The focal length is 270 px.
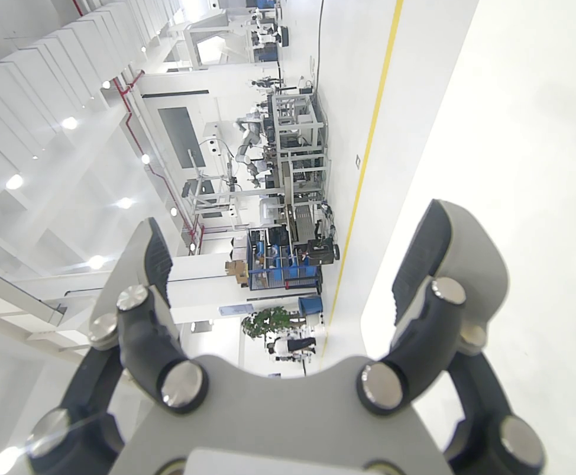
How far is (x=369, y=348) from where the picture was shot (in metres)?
0.811

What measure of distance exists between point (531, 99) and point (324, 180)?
4.487 metres

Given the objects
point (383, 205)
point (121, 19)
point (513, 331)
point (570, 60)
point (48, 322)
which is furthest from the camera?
point (48, 322)

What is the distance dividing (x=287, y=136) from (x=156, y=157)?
349.4 centimetres

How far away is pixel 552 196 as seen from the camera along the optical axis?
0.240 m

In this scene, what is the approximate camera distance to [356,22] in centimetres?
220.5

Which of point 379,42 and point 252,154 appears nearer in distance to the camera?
point 379,42

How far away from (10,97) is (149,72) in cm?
326.2

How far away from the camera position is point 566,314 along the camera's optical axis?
9.69 inches

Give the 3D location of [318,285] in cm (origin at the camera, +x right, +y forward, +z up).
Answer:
(67.2, 602.9, -98.5)

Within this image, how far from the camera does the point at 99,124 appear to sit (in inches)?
163.31

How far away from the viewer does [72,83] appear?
120.69 inches

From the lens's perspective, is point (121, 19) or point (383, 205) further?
point (121, 19)

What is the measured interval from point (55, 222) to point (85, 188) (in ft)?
2.419

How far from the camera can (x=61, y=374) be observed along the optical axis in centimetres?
523.9

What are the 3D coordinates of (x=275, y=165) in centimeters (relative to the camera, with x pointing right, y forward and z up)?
(-22.2, 452.2, 130.6)

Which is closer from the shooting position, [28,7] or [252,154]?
[28,7]

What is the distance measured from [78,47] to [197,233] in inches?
176.84

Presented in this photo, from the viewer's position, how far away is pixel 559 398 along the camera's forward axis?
0.262 metres

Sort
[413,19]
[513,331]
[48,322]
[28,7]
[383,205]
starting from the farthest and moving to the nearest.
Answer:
[48,322] > [28,7] > [383,205] > [413,19] > [513,331]

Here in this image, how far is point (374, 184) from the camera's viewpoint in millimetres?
2478

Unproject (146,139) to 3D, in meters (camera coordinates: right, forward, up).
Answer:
(-3.100, 5.478, 2.183)

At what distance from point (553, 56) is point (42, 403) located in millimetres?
6838
